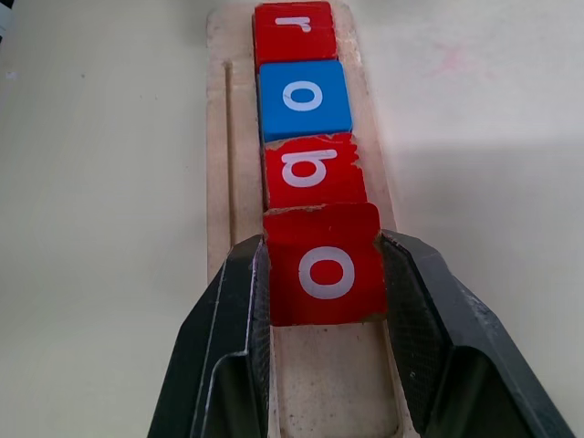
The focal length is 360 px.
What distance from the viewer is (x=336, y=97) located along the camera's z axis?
128mm

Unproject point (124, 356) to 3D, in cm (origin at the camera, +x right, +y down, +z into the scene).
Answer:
(-4.9, 4.2, 10.7)

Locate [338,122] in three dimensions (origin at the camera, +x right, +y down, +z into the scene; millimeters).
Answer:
(18, -33, 124)

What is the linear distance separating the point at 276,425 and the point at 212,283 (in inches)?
1.95

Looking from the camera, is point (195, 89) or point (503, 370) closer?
point (503, 370)

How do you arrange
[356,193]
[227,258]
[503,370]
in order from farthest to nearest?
[356,193] → [227,258] → [503,370]

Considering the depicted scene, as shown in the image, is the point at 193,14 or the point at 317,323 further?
the point at 193,14

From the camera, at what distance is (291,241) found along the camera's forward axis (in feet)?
0.312

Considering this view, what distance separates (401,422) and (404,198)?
68 millimetres

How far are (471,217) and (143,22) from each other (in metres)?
0.155

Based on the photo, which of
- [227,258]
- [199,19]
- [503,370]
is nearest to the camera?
[503,370]

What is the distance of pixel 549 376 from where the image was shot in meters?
0.102

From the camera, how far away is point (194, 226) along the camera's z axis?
0.396 feet

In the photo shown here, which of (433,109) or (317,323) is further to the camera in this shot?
(433,109)

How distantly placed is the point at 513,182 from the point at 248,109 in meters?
0.098

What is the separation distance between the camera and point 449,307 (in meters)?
0.064

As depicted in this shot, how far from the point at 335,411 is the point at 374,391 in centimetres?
1.2

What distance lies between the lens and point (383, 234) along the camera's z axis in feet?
0.310

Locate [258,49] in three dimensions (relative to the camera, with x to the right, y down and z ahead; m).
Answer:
(-0.011, -0.064, 0.137)

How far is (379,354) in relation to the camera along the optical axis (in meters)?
0.102

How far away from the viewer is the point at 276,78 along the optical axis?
0.431 ft

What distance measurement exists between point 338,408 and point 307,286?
3.5cm

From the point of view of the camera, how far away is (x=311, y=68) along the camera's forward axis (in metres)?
0.133
